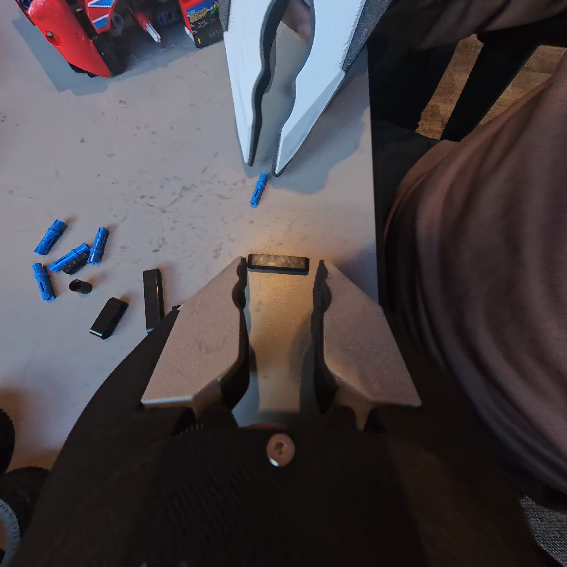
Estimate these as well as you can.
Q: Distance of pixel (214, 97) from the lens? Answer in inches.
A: around 7.3 inches
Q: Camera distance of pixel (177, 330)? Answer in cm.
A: around 8.4 centimetres
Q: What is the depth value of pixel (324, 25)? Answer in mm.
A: around 117 millimetres
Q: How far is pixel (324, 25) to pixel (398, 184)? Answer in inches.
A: around 7.8 inches
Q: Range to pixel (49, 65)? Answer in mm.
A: around 185 millimetres
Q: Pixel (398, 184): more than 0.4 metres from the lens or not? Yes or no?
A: no
